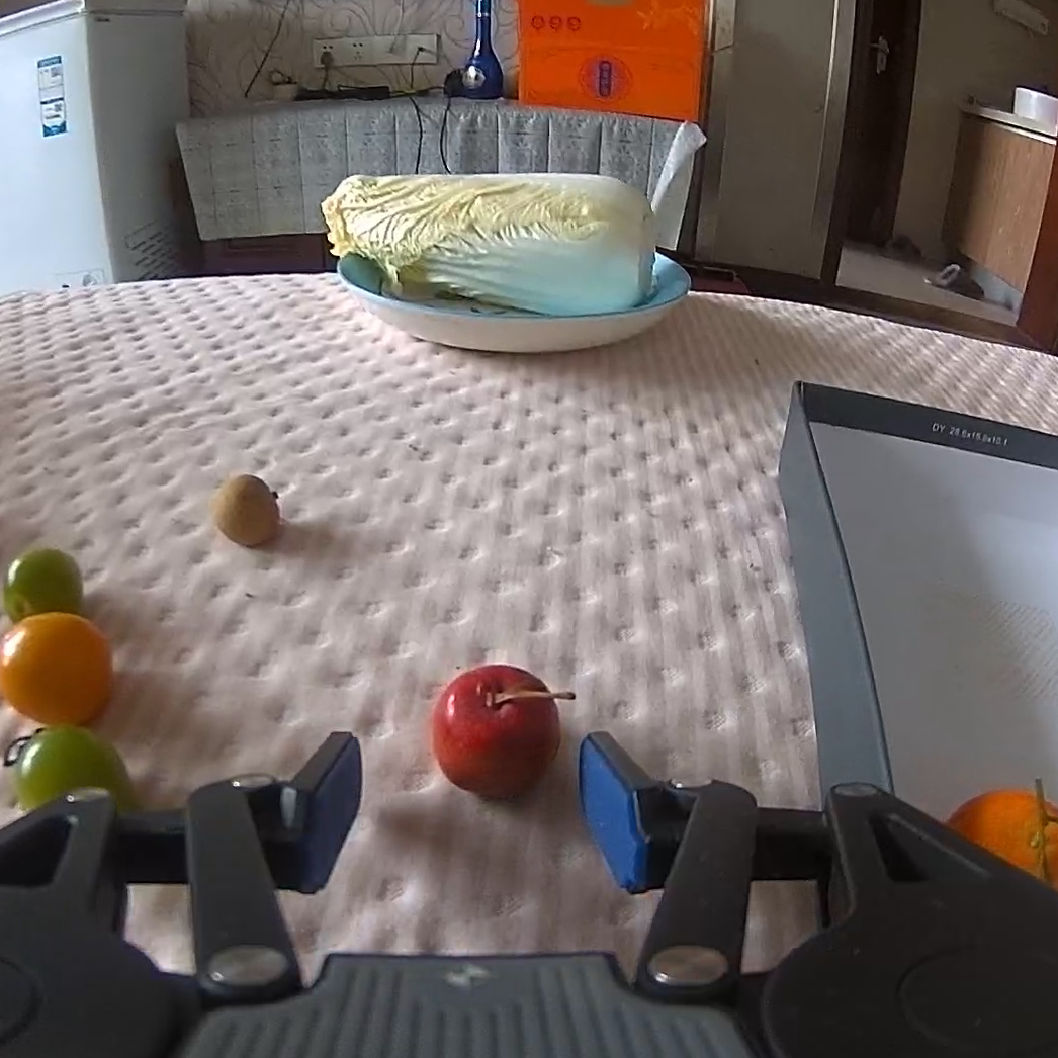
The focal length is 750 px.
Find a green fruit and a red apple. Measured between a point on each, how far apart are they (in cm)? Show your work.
Green fruit: at (45, 581), depth ≈ 20.1 cm
Red apple: at (495, 722), depth ≈ 15.8 cm
Gap in the image plane ≈ 13.6 cm
Depth gap = 20.1 - 15.8 = 4.3 cm
Total distance = √(gap in the image plane² + depth gap²) = √(13.6² + 4.3²) = 14.3 cm
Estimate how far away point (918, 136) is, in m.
2.466
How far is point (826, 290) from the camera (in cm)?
190.6
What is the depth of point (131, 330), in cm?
41.9
